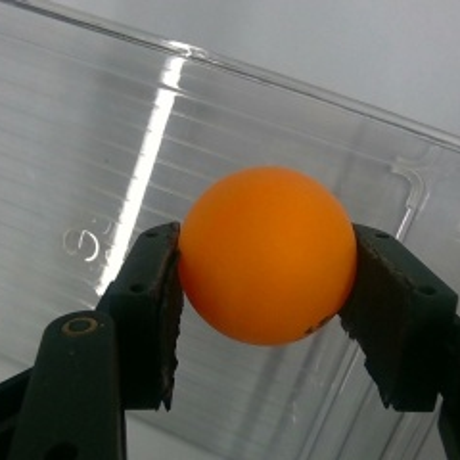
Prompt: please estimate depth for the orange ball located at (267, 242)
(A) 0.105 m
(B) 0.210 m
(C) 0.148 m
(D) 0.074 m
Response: D

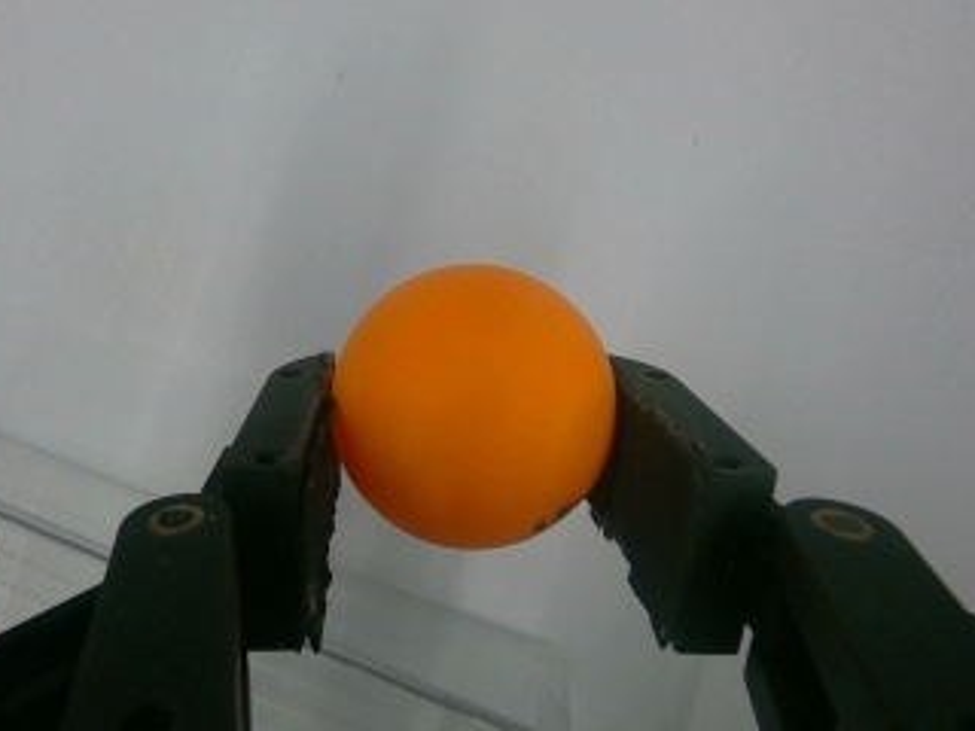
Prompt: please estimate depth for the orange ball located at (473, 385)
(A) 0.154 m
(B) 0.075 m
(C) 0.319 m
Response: B

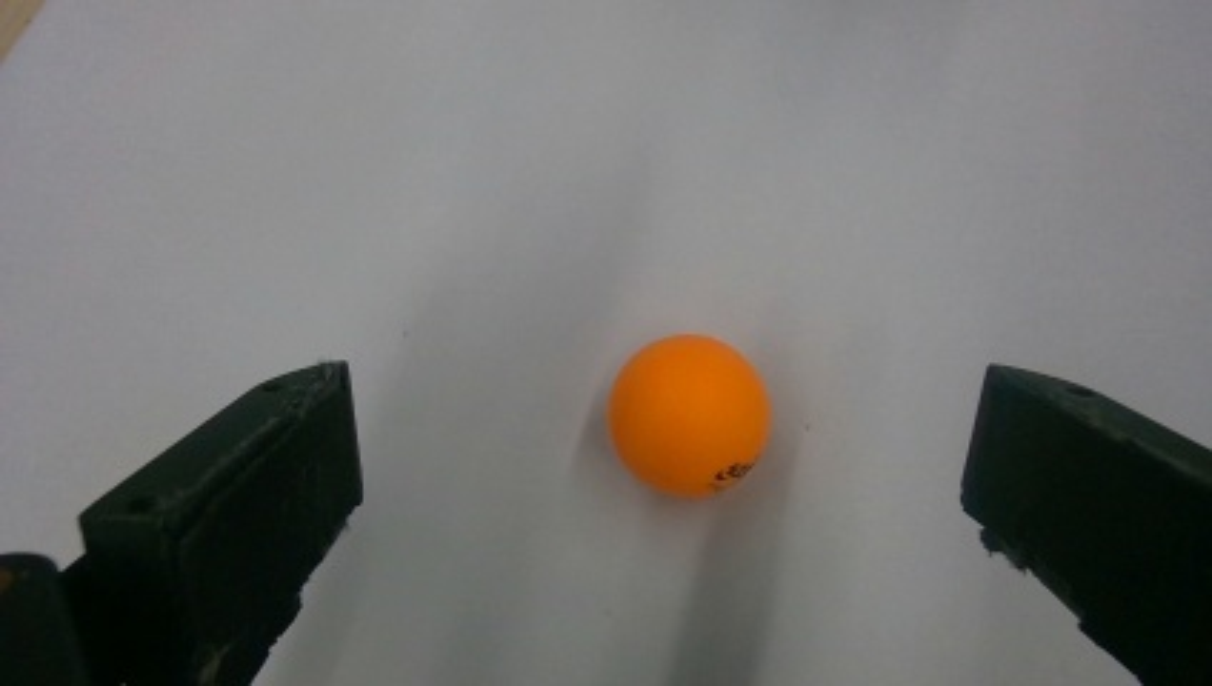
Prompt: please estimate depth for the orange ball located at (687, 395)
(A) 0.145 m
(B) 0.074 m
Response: A

